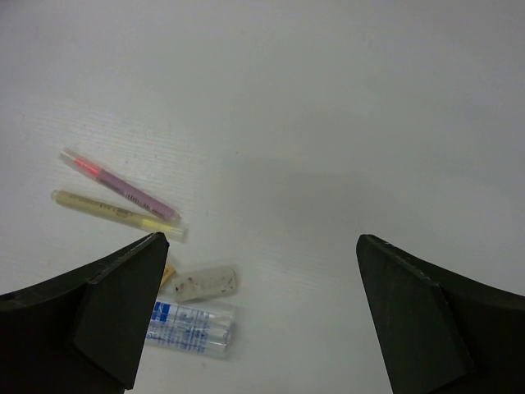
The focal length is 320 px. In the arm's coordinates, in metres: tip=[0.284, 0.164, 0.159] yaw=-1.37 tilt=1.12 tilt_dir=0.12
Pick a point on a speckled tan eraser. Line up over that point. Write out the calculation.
Speckled tan eraser: pixel (205, 283)
Spot straight below the gripper: (235, 261)
Gap right in the image ≈ -0.026 m
Gap up in the image ≈ -0.019 m
Image right, in the arm's axes = (cos(yaw), sin(yaw)) = (cos(-1.37), sin(-1.37)) = (0.199, -0.980)
Image up, in the arm's axes = (-sin(yaw), cos(yaw)) = (0.980, 0.199)
Move = gap right × image right + gap up × image up = -0.026 × (0.199, -0.980) + (-0.019) × (0.980, 0.199) = (-0.024, 0.022) m
Goal = tip + move = (0.284, 0.164) + (-0.024, 0.022) = (0.260, 0.186) m
Distance to move = √((-0.024)² + 0.022²) = 0.033 m
Lined up before moving (within 0.02 m)? 0.033 ≥ 0.02, so no
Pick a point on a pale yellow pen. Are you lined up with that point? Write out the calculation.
Pale yellow pen: pixel (115, 215)
Spot straight below the gripper: (235, 261)
Gap right in the image ≈ -0.108 m
Gap up in the image ≈ 0.038 m
Image right, in the arm's axes = (cos(yaw), sin(yaw)) = (cos(-1.37), sin(-1.37)) = (0.199, -0.980)
Image up, in the arm's axes = (-sin(yaw), cos(yaw)) = (0.980, 0.199)
Move = gap right × image right + gap up × image up = -0.108 × (0.199, -0.980) + 0.038 × (0.980, 0.199) = (0.016, 0.113) m
Goal = tip + move = (0.284, 0.164) + (0.016, 0.113) = (0.300, 0.277) m
Distance to move = √(0.016² + 0.113²) = 0.114 m
Lined up (within 0.02 m)? 0.114 ≥ 0.02, so no
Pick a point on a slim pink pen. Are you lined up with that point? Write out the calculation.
Slim pink pen: pixel (123, 188)
Spot straight below the gripper: (235, 261)
Gap right in the image ≈ -0.102 m
Gap up in the image ≈ 0.064 m
Image right, in the arm's axes = (cos(yaw), sin(yaw)) = (cos(-1.37), sin(-1.37)) = (0.199, -0.980)
Image up, in the arm's axes = (-sin(yaw), cos(yaw)) = (0.980, 0.199)
Move = gap right × image right + gap up × image up = -0.102 × (0.199, -0.980) + 0.064 × (0.980, 0.199) = (0.042, 0.113) m
Goal = tip + move = (0.284, 0.164) + (0.042, 0.113) = (0.326, 0.277) m
Distance to move = √(0.042² + 0.113²) = 0.121 m
Lined up (within 0.02 m)? 0.121 ≥ 0.02, so no
